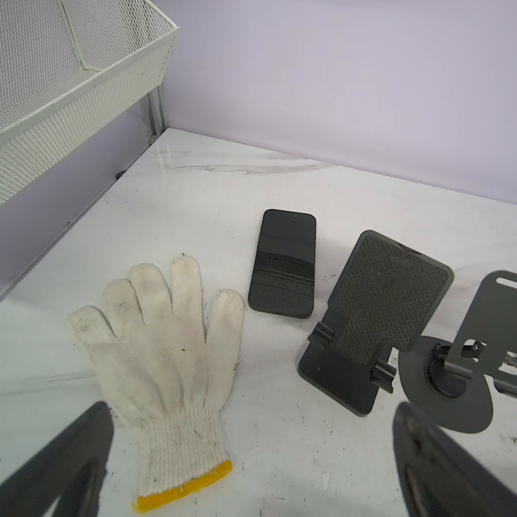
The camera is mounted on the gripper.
### Tallying items from right to left across the image, does the glove get tallied before the phone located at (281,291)?
a. no
b. yes
a.

### To narrow the gap between the phone and the glove by nudging only the glove, which side of the glove do you touch, left or right, in the camera's view?
a. right
b. left
b.

